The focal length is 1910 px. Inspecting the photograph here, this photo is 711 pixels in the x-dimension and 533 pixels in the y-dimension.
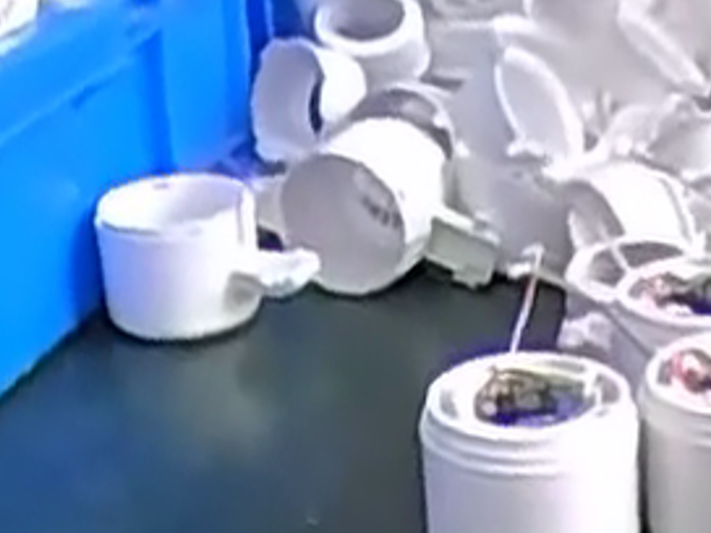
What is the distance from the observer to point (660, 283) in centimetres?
59.0

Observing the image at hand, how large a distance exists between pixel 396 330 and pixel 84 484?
17.4 cm

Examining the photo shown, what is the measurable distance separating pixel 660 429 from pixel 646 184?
0.162 m

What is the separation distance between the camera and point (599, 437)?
0.504 meters

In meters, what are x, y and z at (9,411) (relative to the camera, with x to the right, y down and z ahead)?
(-0.117, 0.049, 0.641)

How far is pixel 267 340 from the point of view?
713 millimetres

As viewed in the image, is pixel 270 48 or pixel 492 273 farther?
pixel 270 48

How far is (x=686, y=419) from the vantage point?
0.510 metres

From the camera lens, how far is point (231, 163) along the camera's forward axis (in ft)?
2.730

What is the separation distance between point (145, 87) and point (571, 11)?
0.714 ft

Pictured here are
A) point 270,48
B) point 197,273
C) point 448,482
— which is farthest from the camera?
point 270,48

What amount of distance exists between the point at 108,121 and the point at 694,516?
29.9 cm

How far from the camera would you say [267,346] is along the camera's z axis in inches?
28.06

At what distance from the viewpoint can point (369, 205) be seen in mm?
731

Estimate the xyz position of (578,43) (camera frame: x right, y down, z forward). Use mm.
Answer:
(93, -93, 800)

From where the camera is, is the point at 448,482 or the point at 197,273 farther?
the point at 197,273

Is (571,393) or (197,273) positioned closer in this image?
(571,393)

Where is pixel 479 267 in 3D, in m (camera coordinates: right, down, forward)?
(0.047, 0.000, 0.726)

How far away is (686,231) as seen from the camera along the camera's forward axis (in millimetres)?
672

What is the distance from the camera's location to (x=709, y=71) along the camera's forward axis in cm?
82.4

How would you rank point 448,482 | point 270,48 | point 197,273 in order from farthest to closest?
point 270,48
point 197,273
point 448,482

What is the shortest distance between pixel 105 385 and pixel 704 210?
22.0cm

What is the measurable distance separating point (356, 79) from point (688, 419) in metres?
0.341
